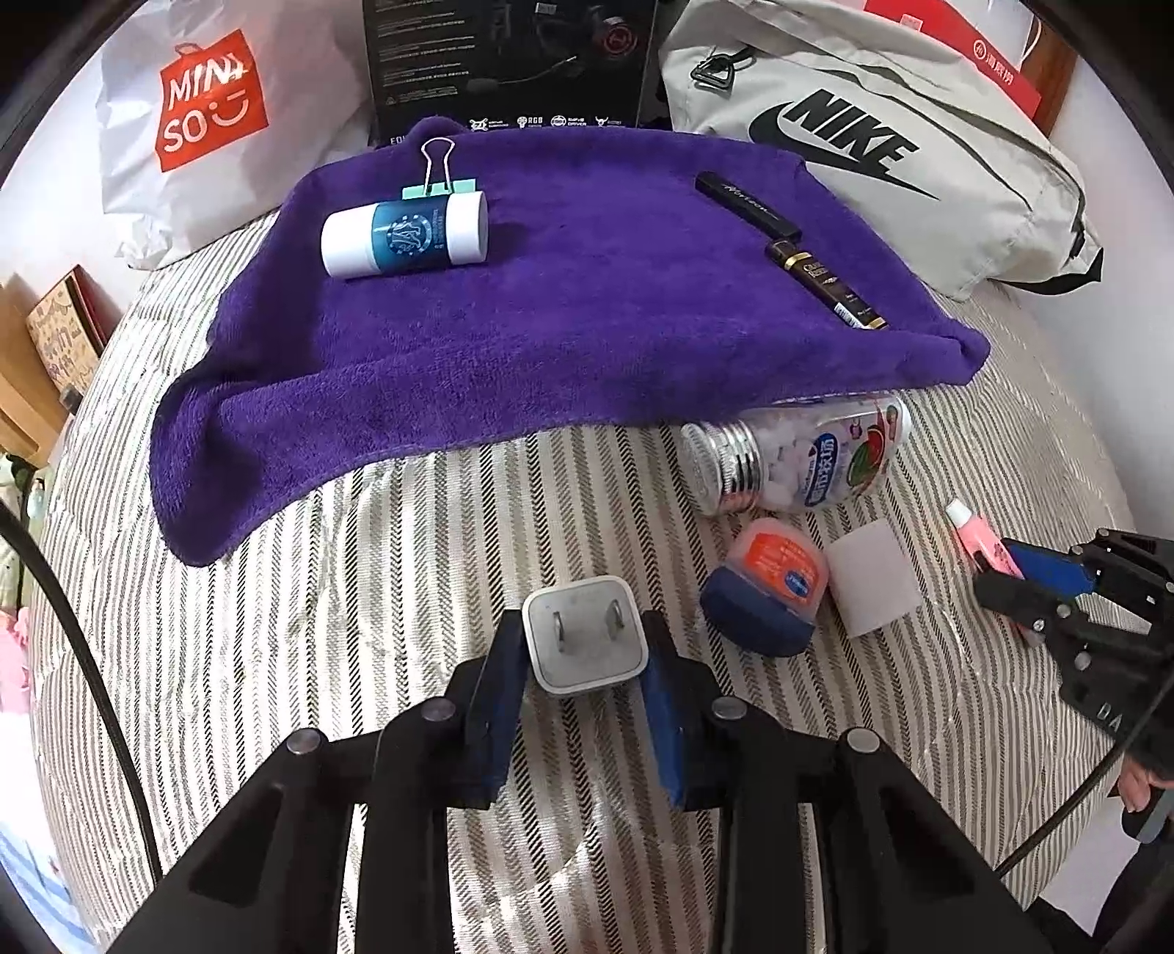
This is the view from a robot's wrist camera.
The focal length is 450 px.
Which way does the white block @ [877, 580] need to move, left or right, to be horizontally centred in the photo? -> Left
Is the binder clip a place that the white block @ [877, 580] reaches by moving closer to the camera or farther from the camera? -> Farther
If the binder clip were picked up and set down at the white block @ [877, 580], which way would it have moved across the image: left or right? -> Right
With the white charger plug as the fixed target, is the purple towel @ [551, 309] moved down or up in the image? -> Down
The blue lid stays where it is. Does the purple towel @ [551, 309] need to be moved left or right to reach it? -> Right
The white block @ [877, 580] stays put; if you carried the white charger plug there, would you move it right or left across the image? -> Right
